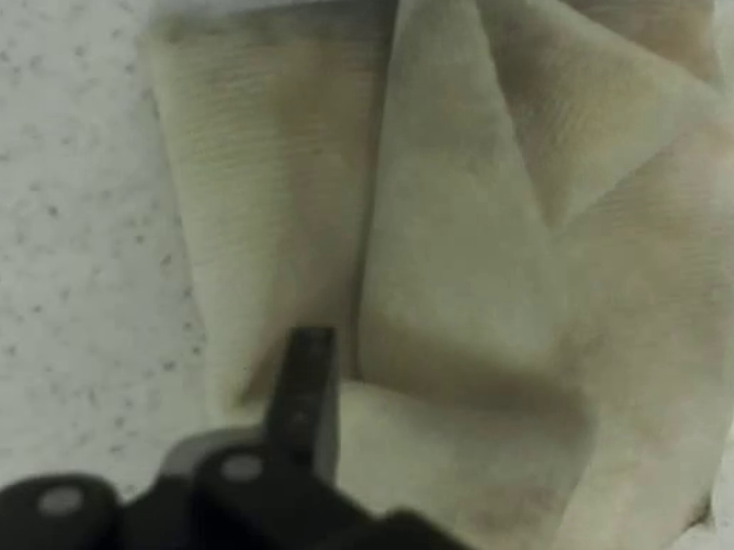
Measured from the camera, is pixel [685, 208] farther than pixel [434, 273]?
Yes.
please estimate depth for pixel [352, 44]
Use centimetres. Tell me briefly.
The distance from the camera to pixel [352, 44] is 21.4 cm.
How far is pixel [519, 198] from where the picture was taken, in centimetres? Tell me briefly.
The camera is separated from pixel [519, 198] by 20.2 cm.
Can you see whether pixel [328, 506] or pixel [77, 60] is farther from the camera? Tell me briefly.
Checking pixel [328, 506] against pixel [77, 60], the farther from the camera turns out to be pixel [77, 60].
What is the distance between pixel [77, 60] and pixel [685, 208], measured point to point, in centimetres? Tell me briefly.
Taking depth into account, pixel [77, 60] and pixel [685, 208] are 13.8 cm apart.
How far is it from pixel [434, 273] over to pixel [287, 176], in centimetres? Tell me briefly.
The distance from pixel [434, 273] to pixel [287, 176] is 3.6 cm.
